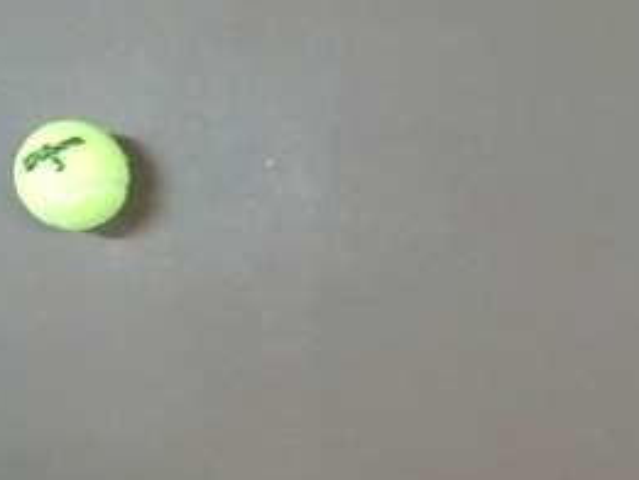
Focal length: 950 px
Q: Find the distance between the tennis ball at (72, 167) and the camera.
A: 0.580 m.
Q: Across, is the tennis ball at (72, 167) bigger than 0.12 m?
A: Nope.
